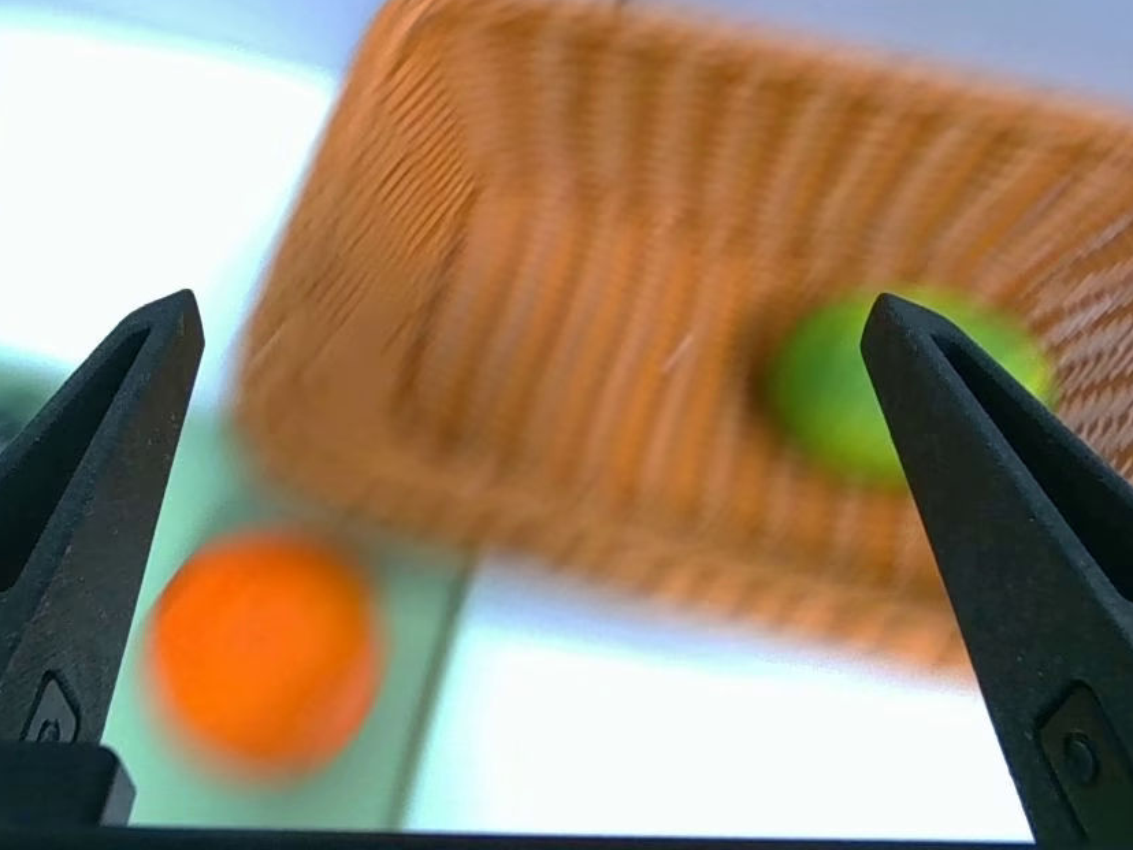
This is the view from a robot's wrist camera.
Which one is more distant from the lens: the basket near (613, 181) or the green fruit near (820, 382)?
Answer: basket
I'm curious how wide the orange near (260, 660) is. [metres] Just the number.
Answer: 0.072
Find the distance between the green fruit near (820, 382) and the orange near (260, 660). [metres] Just the number.
Answer: 0.196
The orange near (260, 660) — depth, in metres? Just the number.
Answer: 0.251
